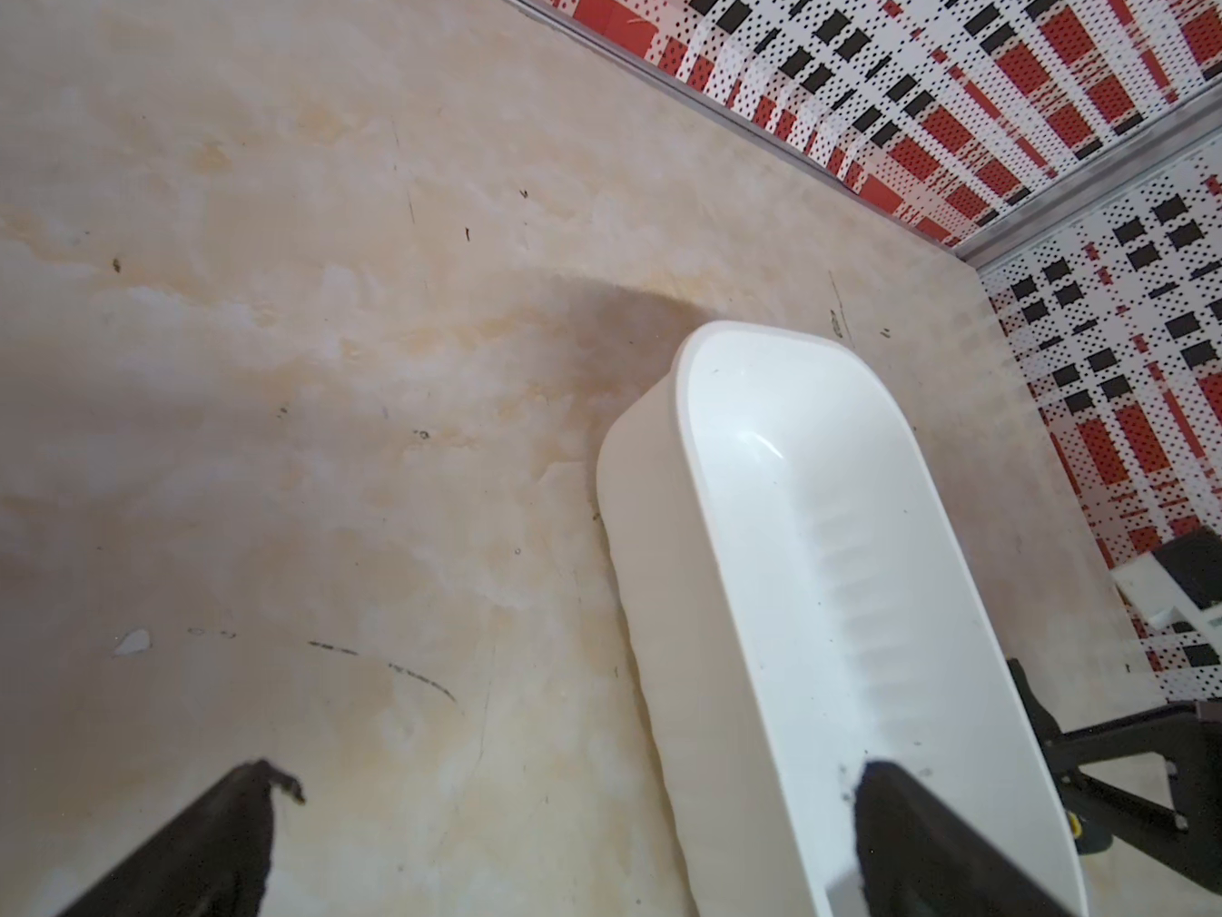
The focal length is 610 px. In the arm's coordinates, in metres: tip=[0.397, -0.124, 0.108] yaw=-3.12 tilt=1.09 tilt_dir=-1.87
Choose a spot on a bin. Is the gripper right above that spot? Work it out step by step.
Bin: at (662, 573)
Where the gripper would land: (351, 819)
Gap right in the image ≈ 0.090 m
Gap up in the image ≈ 0.072 m
Image right, in the arm's axes = (cos(yaw), sin(yaw)) = (cos(-3.12), sin(-3.12)) = (-1.000, -0.022)
Image up, in the arm's axes = (-sin(yaw), cos(yaw)) = (0.022, -1.000)
Move = gap right × image right + gap up × image up = 0.090 × (-1.000, -0.022) + 0.072 × (0.022, -1.000) = (-0.088, -0.074) m
Goal = tip + move = (0.397, -0.124) + (-0.088, -0.074) = (0.309, -0.198) m
Length of the move = √((-0.088)² + (-0.074)²) = 0.115 m
Lined up (within 0.02 m)? 0.115 ≥ 0.02, so no
